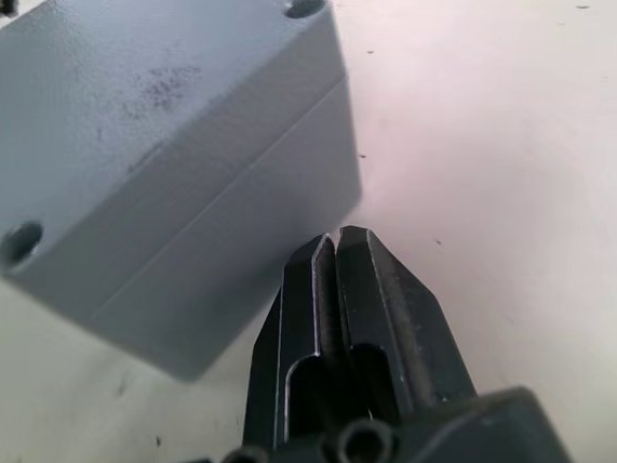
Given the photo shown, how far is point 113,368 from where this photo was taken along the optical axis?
0.331ft

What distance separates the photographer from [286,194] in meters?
0.084

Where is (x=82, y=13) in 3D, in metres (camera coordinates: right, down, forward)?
(-0.052, -0.050, 0.095)

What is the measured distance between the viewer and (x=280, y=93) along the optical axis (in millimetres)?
73

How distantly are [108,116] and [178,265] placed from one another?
2.8 centimetres

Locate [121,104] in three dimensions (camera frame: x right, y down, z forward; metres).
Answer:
(-0.031, -0.021, 0.071)

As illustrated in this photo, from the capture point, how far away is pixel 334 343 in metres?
0.067

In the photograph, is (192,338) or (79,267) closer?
(79,267)

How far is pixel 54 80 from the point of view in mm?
80

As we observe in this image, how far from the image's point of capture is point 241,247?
0.085m

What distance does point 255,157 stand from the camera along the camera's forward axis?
7.6 centimetres

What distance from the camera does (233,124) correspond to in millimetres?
70

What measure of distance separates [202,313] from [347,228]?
35mm

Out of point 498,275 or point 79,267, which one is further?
point 498,275

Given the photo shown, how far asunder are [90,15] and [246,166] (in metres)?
0.056

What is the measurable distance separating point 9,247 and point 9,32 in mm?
70

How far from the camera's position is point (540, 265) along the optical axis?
9.8 cm

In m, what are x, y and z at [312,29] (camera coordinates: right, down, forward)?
(0.001, -0.034, 0.070)

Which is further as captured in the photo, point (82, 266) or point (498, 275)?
point (498, 275)

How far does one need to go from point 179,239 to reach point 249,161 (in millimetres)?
18

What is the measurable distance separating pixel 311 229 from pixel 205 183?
31 millimetres
